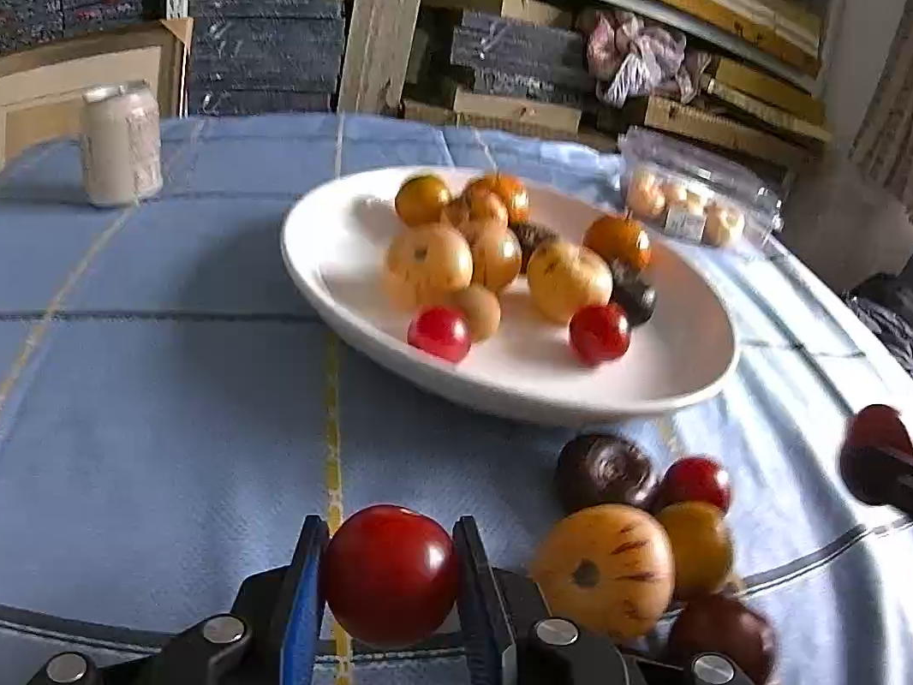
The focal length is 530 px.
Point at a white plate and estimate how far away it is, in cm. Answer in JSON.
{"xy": [353, 226], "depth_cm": 31.5}
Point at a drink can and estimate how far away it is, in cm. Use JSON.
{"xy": [120, 122], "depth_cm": 30.0}
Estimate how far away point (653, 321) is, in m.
0.287
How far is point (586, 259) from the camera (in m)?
0.256
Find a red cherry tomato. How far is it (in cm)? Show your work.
Location: (600, 335)
Endpoints: (590, 305), (608, 361)
Apparent size = sqrt((608 - 590)**2 + (361 - 305)**2) = 59 px
Real size ~ 2.8 cm
Depth = focal length * real size / apparent size = 530 * 2.8 / 59 = 25.2 cm
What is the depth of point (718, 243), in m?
0.435
